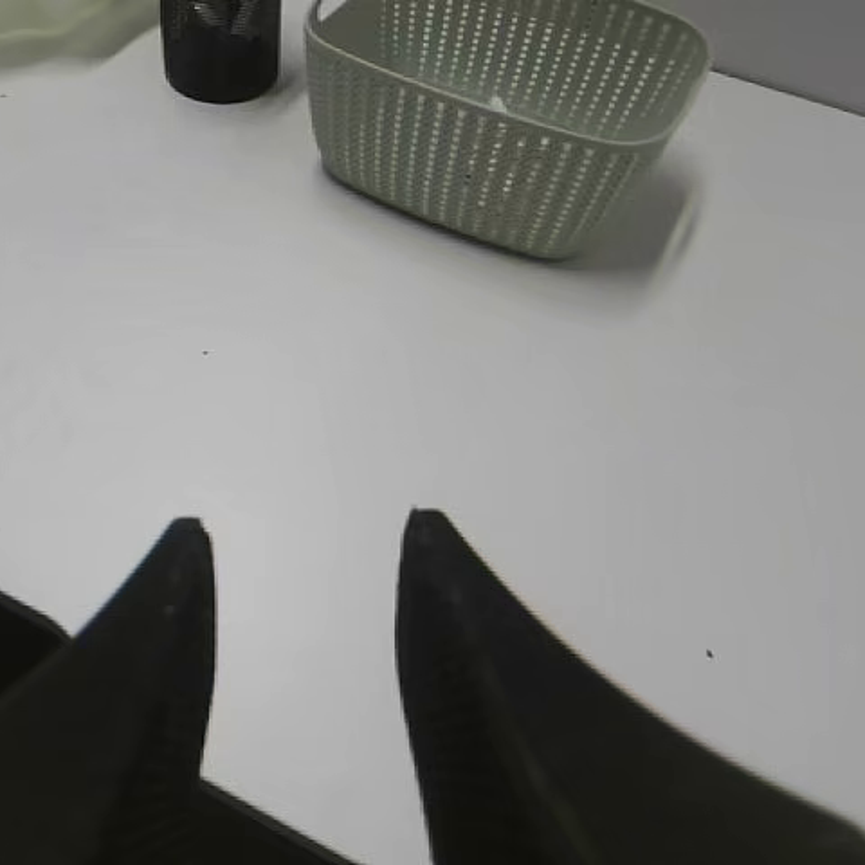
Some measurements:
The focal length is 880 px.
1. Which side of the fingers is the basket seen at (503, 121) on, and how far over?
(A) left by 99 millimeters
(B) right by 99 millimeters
B
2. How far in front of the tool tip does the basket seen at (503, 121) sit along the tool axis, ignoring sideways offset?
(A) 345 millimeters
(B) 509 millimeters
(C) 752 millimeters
A
